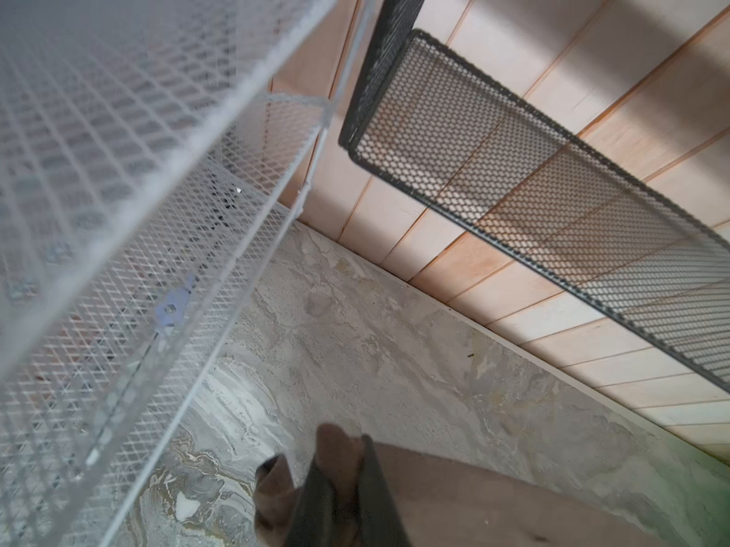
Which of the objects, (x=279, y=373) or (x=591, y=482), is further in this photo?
(x=591, y=482)

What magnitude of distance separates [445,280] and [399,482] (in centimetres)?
35.5

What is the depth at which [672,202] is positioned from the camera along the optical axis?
0.865 ft

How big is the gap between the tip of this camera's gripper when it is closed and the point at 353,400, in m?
0.27

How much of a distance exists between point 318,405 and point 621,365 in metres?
0.42

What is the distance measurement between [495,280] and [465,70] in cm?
23.7

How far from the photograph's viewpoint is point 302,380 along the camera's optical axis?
13.16 inches

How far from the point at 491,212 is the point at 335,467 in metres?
0.30

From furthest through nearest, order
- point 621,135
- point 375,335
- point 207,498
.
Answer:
point 375,335
point 207,498
point 621,135

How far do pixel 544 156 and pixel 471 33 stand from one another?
10.9 centimetres

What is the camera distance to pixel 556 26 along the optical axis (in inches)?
7.92

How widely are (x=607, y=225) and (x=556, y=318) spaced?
0.517ft

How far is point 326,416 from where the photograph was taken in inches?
12.98

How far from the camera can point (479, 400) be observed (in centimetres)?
40.5

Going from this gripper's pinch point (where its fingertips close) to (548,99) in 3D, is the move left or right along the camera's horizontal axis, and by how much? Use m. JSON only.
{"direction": "right", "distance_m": 0.138}

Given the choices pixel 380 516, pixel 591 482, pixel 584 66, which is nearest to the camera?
pixel 380 516

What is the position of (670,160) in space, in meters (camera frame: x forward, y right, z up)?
(0.241, 0.219, 0.076)

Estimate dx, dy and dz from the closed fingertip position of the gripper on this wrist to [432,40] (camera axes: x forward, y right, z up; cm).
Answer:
(12.6, 5.3, 20.2)

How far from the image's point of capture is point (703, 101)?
210 mm

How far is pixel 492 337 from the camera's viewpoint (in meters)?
0.45

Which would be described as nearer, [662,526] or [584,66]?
[584,66]

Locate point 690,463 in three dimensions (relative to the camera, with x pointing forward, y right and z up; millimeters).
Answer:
(502, 499, -274)

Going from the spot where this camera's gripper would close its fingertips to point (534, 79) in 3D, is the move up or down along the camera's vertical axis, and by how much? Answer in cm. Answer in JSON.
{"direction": "up", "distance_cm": 17.9}

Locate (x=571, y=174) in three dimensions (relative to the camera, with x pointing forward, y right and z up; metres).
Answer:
(0.271, 0.170, 0.076)

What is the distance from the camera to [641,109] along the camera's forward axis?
22.2cm

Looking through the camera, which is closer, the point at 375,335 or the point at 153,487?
the point at 153,487

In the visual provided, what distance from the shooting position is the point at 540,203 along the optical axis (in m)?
0.30
